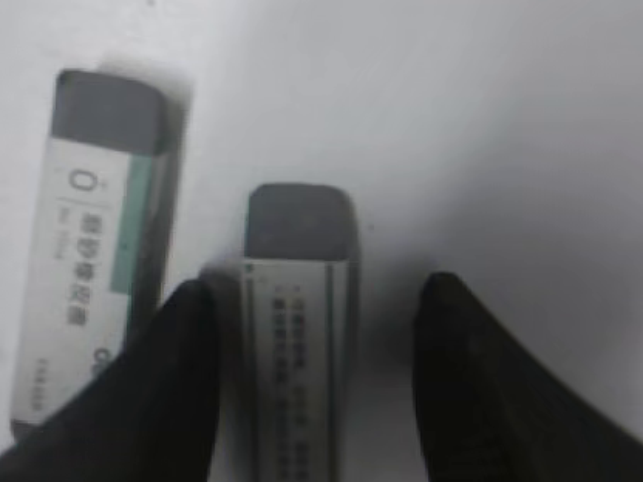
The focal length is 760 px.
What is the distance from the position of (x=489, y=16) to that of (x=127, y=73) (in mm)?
53

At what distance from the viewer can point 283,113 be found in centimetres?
11.1

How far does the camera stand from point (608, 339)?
0.121m

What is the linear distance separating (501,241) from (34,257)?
6.9cm

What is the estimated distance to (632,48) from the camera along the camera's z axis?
10.7cm

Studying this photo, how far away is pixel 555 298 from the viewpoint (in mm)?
119

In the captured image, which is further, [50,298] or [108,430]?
[50,298]

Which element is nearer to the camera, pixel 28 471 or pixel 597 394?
pixel 28 471

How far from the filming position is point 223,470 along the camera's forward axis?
0.424 feet

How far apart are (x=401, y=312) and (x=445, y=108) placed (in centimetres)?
3.3

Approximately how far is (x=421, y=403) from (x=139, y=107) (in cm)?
6.0

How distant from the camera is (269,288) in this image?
0.099m

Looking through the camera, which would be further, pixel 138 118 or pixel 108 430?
pixel 138 118

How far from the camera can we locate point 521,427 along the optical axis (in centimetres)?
7.9

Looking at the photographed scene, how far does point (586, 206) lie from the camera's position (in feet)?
0.375

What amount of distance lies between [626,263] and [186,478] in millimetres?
71

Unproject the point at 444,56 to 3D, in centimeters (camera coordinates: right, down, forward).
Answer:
(1.8, -2.7, 10.8)

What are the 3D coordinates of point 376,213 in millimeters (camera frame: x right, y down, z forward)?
(8, -4, 115)

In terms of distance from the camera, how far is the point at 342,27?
10.7 centimetres

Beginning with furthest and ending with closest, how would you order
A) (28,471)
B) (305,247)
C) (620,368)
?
(620,368), (305,247), (28,471)

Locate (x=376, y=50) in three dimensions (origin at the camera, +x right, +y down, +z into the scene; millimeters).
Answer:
(8, -28, 108)

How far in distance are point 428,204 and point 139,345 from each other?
0.154 feet

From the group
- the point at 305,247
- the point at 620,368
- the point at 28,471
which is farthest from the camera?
the point at 620,368
